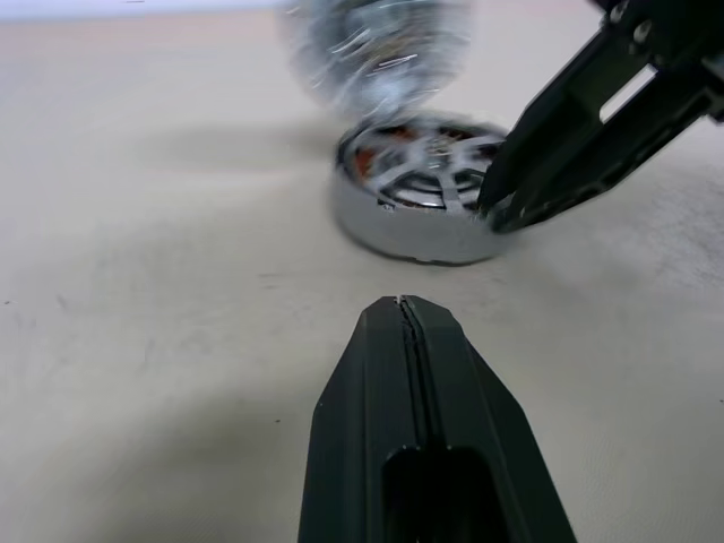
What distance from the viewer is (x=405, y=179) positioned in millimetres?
203

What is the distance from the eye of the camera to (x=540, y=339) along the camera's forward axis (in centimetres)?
16.0

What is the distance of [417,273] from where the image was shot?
19.0 centimetres

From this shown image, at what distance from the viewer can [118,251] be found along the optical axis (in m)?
0.199

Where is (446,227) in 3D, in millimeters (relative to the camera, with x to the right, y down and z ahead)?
(35, -18, 182)

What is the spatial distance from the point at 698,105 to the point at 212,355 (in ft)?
0.569

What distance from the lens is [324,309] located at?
0.565 ft

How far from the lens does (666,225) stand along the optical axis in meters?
0.214

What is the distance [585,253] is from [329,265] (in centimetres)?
11.3

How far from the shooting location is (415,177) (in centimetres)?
20.5

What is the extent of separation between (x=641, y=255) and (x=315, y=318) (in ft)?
0.482

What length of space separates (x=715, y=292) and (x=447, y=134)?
0.137 metres

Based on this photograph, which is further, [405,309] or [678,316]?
[678,316]

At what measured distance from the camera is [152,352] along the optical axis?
0.508 ft

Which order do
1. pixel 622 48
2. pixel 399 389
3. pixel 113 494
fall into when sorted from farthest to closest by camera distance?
pixel 622 48, pixel 113 494, pixel 399 389

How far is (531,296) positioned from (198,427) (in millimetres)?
129

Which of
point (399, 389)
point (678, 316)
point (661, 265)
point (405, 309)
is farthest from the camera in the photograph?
point (661, 265)

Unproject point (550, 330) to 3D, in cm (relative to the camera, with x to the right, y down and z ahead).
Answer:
(6.9, 2.2, 16.3)

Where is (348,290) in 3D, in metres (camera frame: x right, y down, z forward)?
(-0.005, 0.008, 0.181)

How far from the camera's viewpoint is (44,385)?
0.473 feet

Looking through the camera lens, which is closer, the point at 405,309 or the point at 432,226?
the point at 405,309

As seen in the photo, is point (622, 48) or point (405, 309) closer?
point (405, 309)

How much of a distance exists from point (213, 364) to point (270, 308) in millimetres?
31
